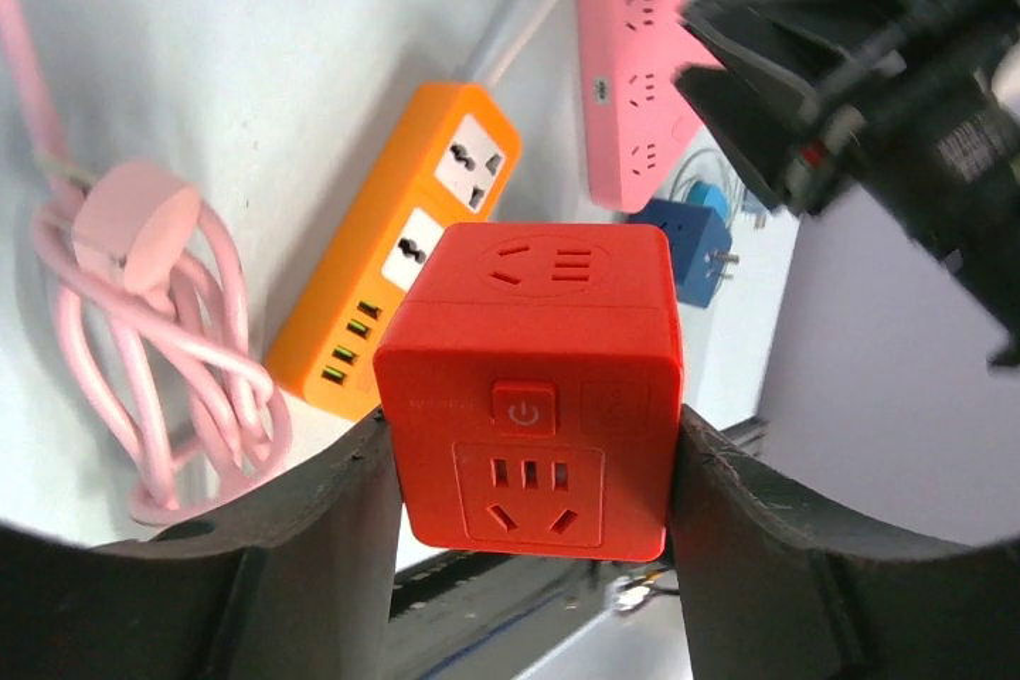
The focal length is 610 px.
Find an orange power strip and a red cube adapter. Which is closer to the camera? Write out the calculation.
Orange power strip: pixel (454, 148), depth ~ 27.2 cm
Red cube adapter: pixel (529, 354), depth ~ 11.0 cm
Depths: 11.0 < 27.2
Answer: red cube adapter
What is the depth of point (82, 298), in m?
0.191
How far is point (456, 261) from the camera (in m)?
0.141
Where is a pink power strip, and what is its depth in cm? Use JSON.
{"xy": [638, 46], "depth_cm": 35.4}
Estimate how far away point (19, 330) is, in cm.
19.3
